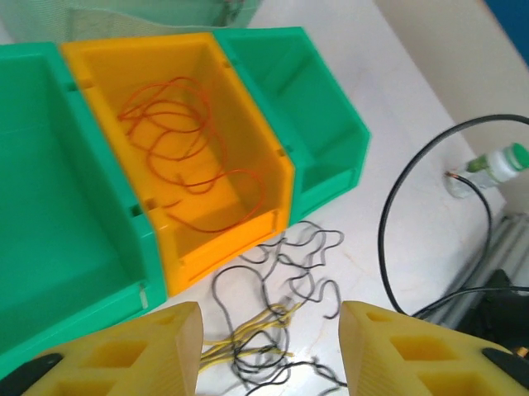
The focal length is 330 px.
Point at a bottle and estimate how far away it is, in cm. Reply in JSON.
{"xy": [497, 167], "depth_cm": 46.0}
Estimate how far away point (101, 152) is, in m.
0.193
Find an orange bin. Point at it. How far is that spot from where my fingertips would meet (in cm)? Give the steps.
Where the fingertips would meet: pixel (270, 318), depth: about 9.4 cm
Orange bin: pixel (249, 200), depth: about 30.7 cm
Forward = object depth - fingertip depth = 30.7 - 9.4 = 21.3 cm
Right of the fingertips: about -1.6 cm
Down from the fingertips: about -3.2 cm
Distance = sqrt(forward^2 + right^2 + down^2) = sqrt(21.3^2 + (-1.6)^2 + (-3.2)^2) = 21.6 cm
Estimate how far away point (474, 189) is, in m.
0.500
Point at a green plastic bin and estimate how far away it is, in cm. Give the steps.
Pixel: (320, 129)
Edge pixels: (269, 29), (337, 196)
Apparent size = sqrt((337 - 269)^2 + (196 - 29)^2) = 180 px
Real size: about 18.3 cm
Depth = focal length * real size / apparent size = 330 * 18.3 / 180 = 33.5 cm
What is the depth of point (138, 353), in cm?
7.1
